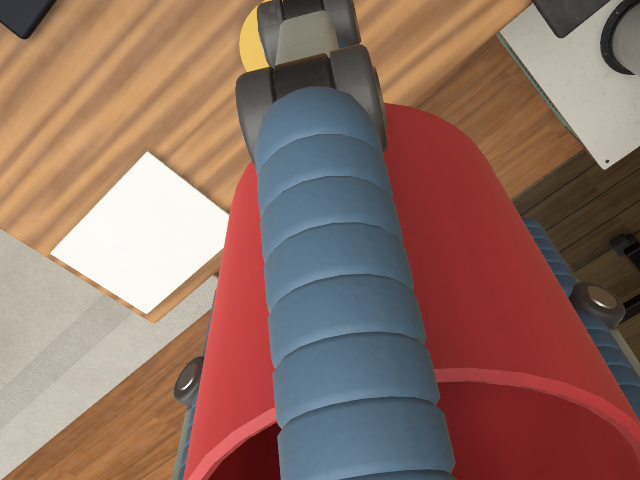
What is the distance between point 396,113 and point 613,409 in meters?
0.10

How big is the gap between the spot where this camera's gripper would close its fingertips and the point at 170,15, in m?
0.76

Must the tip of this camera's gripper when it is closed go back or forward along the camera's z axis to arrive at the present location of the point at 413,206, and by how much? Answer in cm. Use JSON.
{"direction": "back", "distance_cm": 5.7}

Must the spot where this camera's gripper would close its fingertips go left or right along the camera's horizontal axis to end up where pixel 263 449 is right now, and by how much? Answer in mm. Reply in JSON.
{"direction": "left", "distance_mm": 27}

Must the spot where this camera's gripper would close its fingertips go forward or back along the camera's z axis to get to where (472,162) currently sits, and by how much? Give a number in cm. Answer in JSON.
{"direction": "back", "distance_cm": 2.6}

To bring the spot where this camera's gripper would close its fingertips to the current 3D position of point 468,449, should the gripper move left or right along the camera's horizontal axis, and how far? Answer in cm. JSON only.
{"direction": "right", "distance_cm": 3.0}

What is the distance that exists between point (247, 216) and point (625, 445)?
0.316 feet

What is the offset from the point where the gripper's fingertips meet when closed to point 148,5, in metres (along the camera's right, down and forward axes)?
(-0.259, -0.329, 0.644)

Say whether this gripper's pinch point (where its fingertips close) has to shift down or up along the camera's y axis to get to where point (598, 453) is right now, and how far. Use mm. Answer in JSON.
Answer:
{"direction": "down", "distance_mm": 55}

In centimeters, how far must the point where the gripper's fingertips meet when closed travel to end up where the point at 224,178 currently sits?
83.7

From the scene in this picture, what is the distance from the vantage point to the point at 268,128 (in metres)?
0.07

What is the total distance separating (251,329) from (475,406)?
0.301 ft

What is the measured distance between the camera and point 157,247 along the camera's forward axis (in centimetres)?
105.8

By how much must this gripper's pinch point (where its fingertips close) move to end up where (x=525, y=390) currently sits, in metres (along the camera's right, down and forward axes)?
(0.044, 0.050, -0.021)

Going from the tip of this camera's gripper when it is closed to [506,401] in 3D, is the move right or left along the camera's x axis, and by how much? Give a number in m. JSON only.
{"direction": "right", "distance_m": 0.040}

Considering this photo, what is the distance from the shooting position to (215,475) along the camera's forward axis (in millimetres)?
126

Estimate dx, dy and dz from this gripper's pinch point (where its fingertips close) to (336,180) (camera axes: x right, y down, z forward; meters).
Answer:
(-0.010, 0.003, -0.116)

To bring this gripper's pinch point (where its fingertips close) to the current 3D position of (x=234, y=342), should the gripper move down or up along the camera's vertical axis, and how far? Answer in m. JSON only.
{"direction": "down", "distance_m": 0.029}

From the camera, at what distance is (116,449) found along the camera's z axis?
8.732ft

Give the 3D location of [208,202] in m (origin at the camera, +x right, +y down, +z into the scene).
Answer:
(-0.197, -0.066, 1.005)
